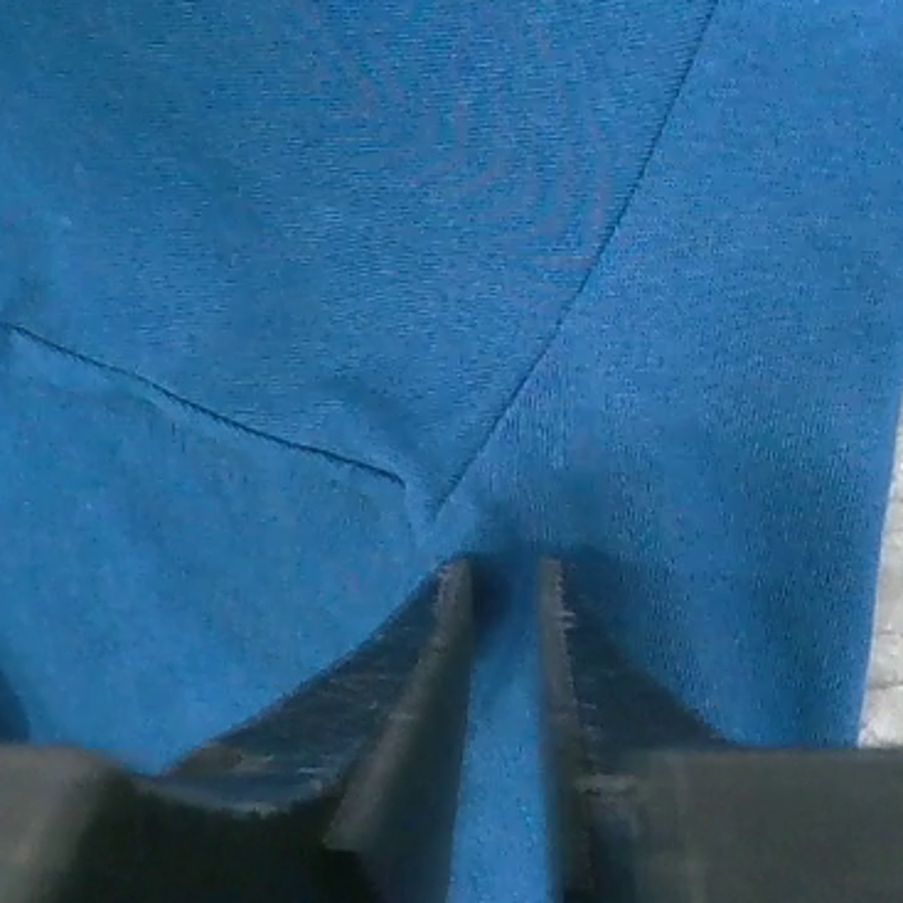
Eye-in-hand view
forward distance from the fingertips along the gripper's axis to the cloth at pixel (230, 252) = 5 centimeters
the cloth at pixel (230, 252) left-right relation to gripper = left
